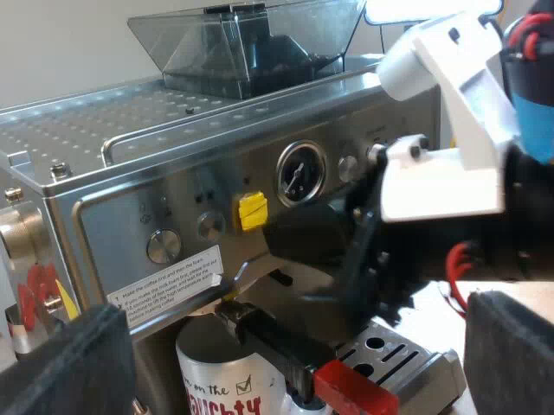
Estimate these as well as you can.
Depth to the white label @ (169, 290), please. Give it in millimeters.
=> Roughly 296 millimeters from the viewpoint.
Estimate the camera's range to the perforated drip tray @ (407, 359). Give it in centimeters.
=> The depth is 50.3 centimeters.
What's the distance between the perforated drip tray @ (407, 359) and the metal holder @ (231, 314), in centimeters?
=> Looks like 22.4 centimeters.
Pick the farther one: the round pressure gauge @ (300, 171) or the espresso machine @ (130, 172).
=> My answer is the round pressure gauge.
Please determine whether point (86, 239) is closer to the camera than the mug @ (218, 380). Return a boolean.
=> True
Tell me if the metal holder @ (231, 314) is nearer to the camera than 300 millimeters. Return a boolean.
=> False
